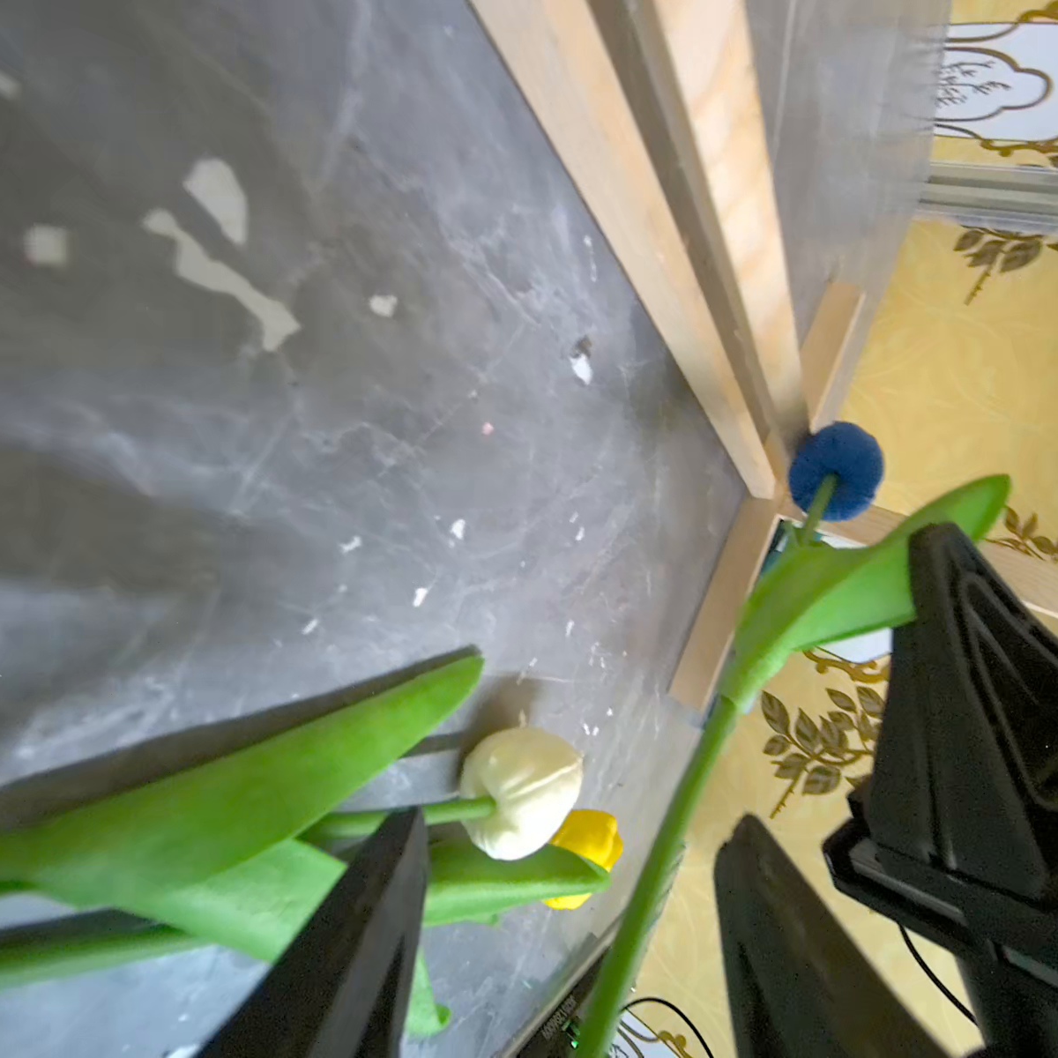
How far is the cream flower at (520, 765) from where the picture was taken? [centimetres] Roughly 17.3 centimetres.
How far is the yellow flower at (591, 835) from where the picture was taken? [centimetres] Roughly 23.8 centimetres.
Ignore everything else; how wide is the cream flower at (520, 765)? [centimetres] Roughly 3.3 centimetres.
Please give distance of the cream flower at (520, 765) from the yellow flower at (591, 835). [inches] Roughly 3.4 inches.
